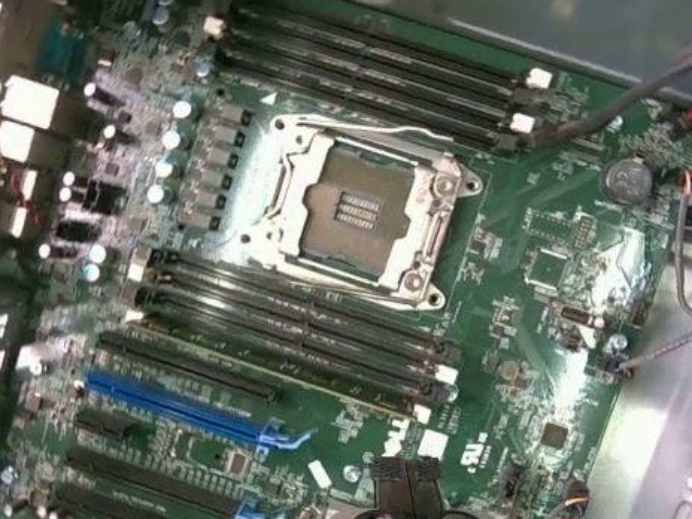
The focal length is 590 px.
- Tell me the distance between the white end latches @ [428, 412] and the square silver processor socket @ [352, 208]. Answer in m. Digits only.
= 0.101
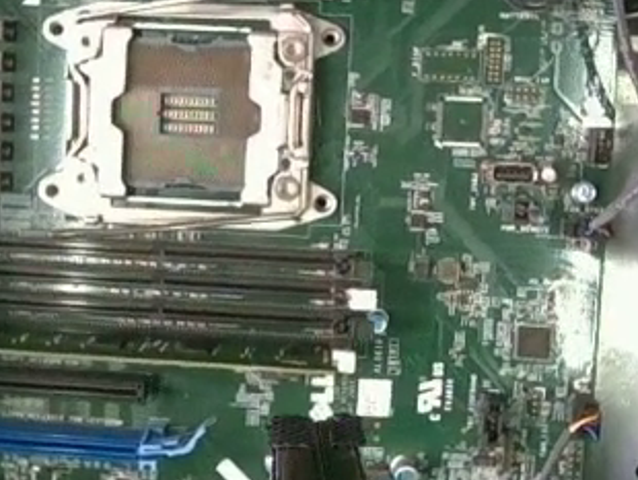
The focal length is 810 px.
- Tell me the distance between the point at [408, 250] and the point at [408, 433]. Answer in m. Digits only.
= 0.064
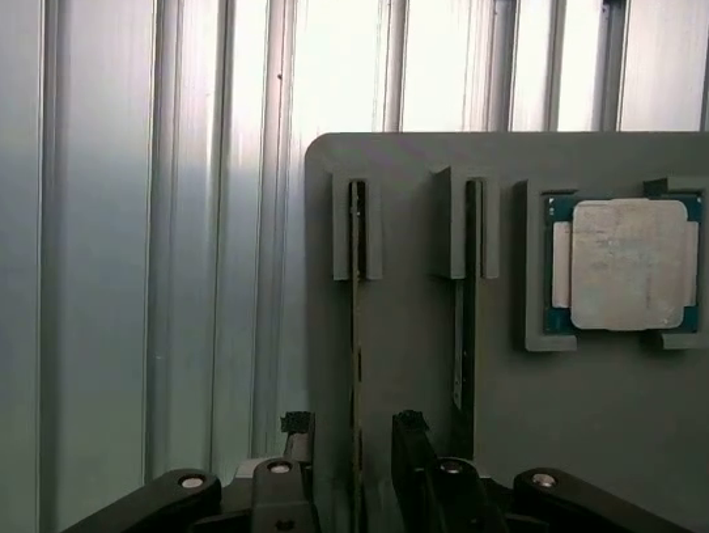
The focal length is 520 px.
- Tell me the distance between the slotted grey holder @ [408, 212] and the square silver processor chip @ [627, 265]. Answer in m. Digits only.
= 0.073
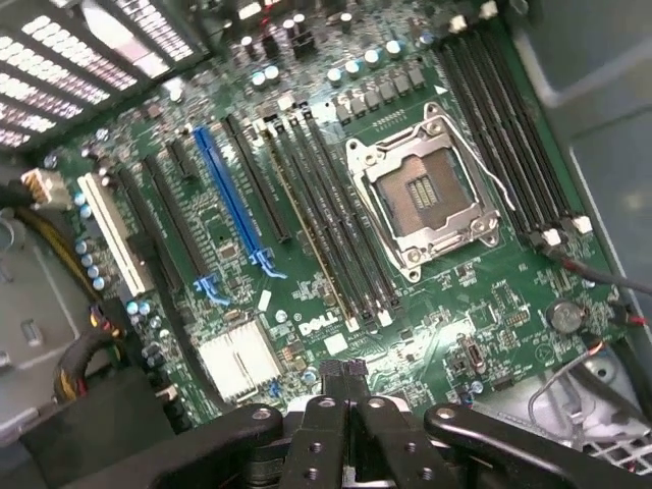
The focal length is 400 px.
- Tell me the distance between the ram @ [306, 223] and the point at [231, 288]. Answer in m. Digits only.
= 0.068
